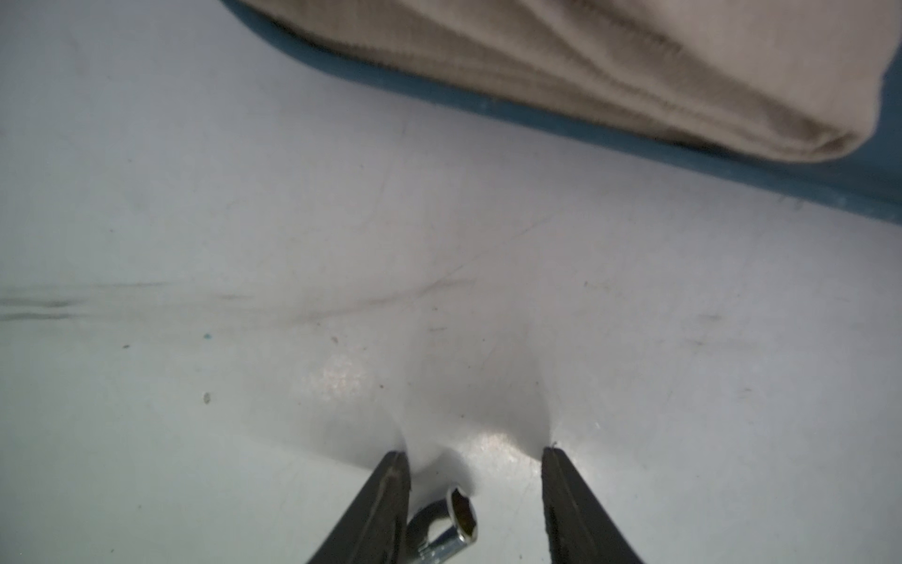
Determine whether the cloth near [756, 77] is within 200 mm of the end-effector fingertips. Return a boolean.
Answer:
True
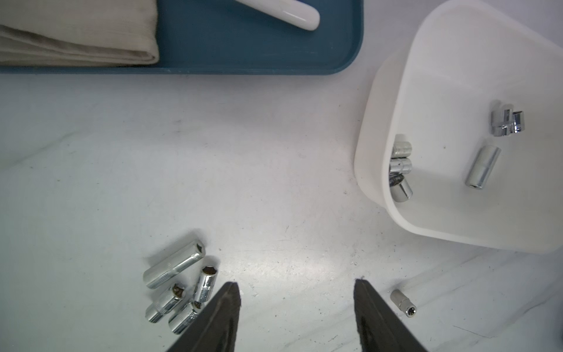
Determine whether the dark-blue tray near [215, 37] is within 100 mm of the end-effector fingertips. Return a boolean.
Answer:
False
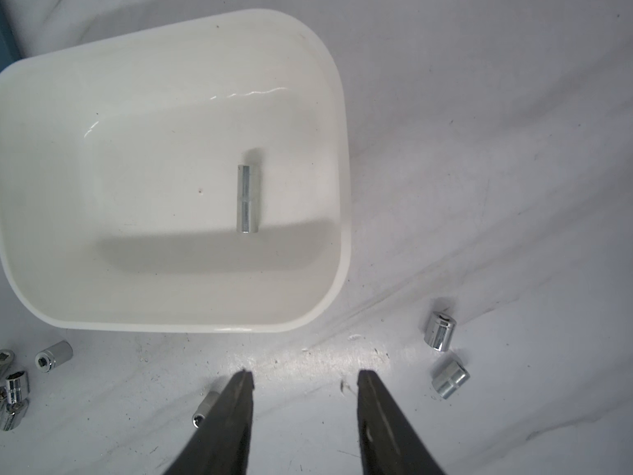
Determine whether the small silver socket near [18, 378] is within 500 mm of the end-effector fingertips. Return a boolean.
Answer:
True
